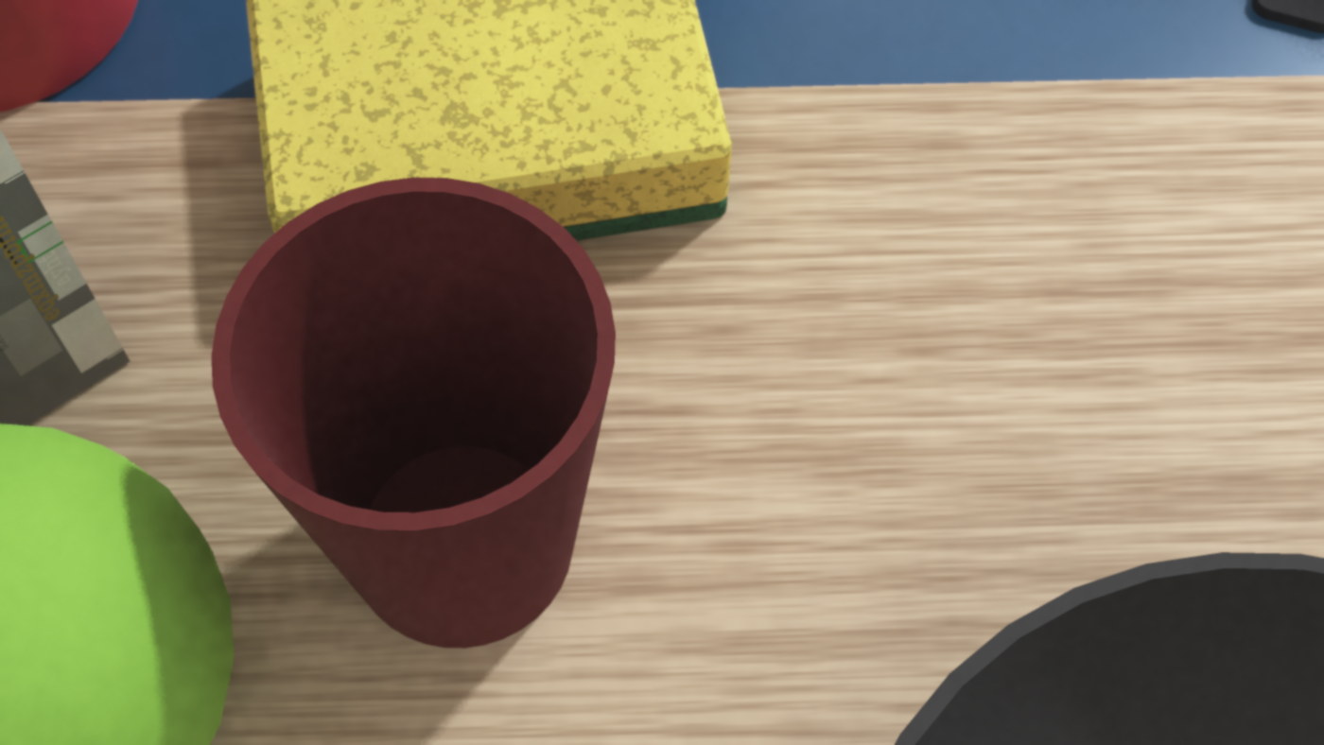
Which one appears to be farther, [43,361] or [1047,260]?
[1047,260]

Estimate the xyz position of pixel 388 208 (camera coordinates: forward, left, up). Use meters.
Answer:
(0.298, 0.048, 0.029)

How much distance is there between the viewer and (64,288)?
343mm

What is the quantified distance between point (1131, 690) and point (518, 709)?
0.389 ft

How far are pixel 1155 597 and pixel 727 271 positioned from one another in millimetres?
129

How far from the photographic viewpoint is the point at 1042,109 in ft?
1.351

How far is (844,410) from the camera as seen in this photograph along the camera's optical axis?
37.3 centimetres

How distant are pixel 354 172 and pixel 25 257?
0.072 m

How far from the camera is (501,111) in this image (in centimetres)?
37.6

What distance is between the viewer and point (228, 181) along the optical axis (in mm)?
399

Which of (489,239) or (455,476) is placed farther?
(455,476)

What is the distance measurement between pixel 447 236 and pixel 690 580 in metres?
0.094

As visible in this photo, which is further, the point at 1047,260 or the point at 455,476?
the point at 1047,260

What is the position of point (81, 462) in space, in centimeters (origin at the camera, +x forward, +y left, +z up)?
(29.6, 10.1, -1.6)

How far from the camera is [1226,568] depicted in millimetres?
301

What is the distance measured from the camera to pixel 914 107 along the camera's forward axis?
0.412 m

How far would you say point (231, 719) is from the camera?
339 millimetres

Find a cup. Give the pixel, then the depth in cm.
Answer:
(424,396), 34.6 cm
